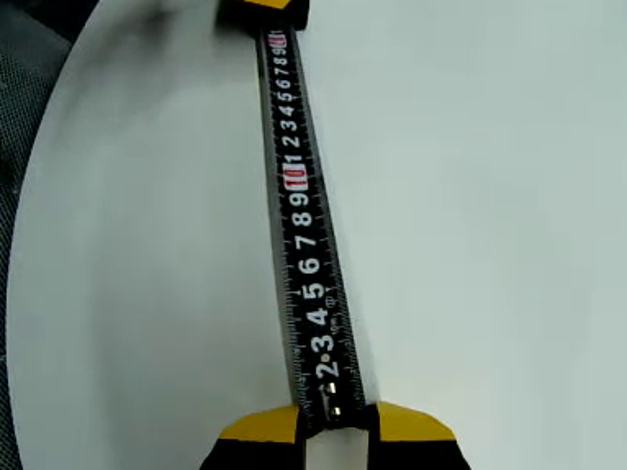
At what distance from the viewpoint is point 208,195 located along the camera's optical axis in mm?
155

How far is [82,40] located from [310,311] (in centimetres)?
30.0

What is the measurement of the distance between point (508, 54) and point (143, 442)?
0.943ft

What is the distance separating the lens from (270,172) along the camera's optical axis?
5.78 inches

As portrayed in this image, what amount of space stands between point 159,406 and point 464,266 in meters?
0.145

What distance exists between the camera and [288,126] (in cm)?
15.0

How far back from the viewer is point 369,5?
18.7 cm

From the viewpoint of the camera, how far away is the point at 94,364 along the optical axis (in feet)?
0.447

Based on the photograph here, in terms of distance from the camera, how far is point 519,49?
0.168 metres

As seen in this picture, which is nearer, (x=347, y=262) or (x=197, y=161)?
(x=347, y=262)

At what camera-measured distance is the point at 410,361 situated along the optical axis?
125mm

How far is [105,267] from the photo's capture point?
0.150m

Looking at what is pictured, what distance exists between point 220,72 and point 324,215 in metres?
0.113

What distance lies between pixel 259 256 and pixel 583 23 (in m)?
0.300

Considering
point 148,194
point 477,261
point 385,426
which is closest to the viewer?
point 385,426

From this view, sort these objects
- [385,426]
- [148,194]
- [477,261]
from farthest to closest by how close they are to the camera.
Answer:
1. [148,194]
2. [477,261]
3. [385,426]

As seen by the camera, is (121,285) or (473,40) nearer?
(121,285)

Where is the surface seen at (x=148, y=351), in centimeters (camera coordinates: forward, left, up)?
(13.6, 7.4, -5.1)

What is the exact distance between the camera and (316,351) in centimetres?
11.1

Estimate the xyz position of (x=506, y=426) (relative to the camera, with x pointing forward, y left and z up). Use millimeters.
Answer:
(112, -78, -81)

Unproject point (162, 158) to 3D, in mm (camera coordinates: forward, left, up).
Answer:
(165, 78, 39)

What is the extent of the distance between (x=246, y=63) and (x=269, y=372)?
162 millimetres

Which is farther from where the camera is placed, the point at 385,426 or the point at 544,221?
the point at 544,221
